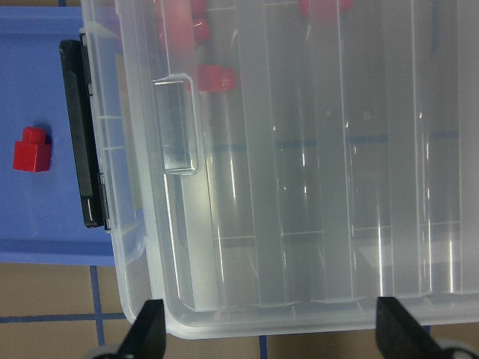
Taking its longest dimension, the red block measures about 6 centimeters.
Looking through the camera, the red block is about 45 centimeters away.
